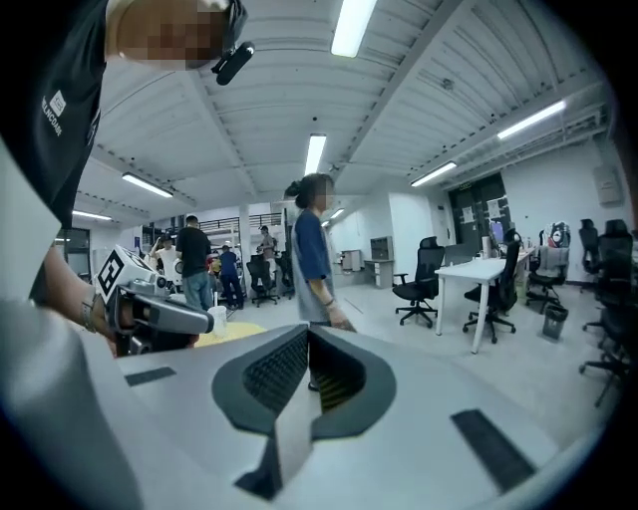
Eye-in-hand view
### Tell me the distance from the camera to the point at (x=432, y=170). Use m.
2.18 m

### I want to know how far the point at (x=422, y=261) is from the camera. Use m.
1.81 m

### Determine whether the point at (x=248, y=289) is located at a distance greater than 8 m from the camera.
No

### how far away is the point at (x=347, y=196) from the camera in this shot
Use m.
3.90 m

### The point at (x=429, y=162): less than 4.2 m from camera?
Yes

